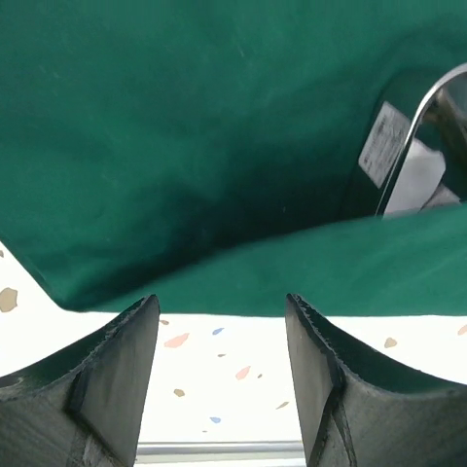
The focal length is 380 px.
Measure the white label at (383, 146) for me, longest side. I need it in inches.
1.6 in
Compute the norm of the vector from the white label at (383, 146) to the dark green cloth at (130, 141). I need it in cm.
14.2 cm
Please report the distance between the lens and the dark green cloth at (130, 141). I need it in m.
0.199 m
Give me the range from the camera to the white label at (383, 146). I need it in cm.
21.9 cm
